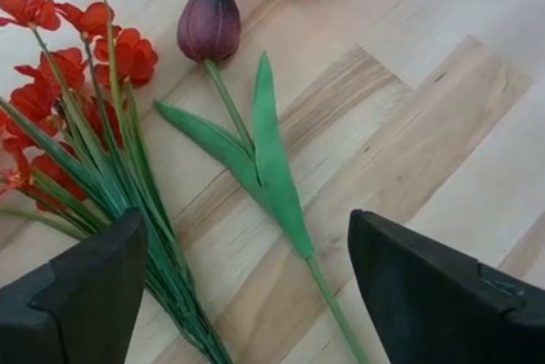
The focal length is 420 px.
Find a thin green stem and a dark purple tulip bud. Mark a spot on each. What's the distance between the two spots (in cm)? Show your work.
Thin green stem: at (350, 335), depth ≈ 19.9 cm
Dark purple tulip bud: at (210, 27), depth ≈ 22.0 cm
Difference in the image plane ≈ 16.8 cm
Depth difference = 22.0 - 19.9 = 2.1 cm
Total distance = √(difference in the image plane² + depth difference²) = √(16.8² + 2.1²) = 16.9 cm
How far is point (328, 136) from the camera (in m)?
0.228
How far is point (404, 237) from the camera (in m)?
0.087
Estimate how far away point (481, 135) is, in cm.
22.1
